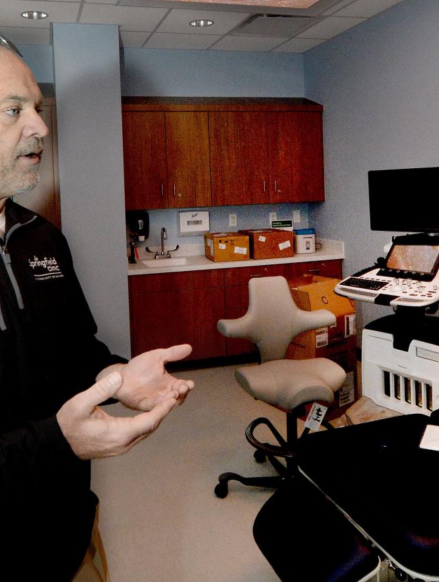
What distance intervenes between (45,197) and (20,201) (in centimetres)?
21

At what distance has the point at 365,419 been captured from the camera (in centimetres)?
312

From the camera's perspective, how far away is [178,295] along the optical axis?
4801mm

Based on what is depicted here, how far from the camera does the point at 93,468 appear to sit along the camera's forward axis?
10.8 feet

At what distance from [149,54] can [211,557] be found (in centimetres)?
421

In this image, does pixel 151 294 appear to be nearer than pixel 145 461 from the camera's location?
No

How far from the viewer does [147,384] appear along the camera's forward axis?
1154 millimetres

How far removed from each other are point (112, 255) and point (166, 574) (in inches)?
97.5

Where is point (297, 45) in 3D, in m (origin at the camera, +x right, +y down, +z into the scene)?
(0.73, -2.32, 5.03)

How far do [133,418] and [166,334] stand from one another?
392 cm

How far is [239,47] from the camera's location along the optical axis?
4983 millimetres

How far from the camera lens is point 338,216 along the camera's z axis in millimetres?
5096

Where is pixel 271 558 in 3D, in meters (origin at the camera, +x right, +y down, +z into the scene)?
(0.18, 0.95, 2.08)

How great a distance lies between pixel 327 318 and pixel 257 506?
120 cm

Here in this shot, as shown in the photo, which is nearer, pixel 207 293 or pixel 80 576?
pixel 80 576

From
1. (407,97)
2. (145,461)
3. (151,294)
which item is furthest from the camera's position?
(151,294)

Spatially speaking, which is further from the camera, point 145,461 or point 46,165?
point 46,165

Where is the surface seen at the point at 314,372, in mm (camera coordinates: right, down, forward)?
(523, 440, 3121)

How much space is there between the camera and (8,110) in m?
1.08

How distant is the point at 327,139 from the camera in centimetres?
516

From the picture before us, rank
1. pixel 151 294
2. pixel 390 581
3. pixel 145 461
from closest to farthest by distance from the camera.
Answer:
pixel 390 581 < pixel 145 461 < pixel 151 294

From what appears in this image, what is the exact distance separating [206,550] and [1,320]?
188cm

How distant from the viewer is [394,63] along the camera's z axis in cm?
407
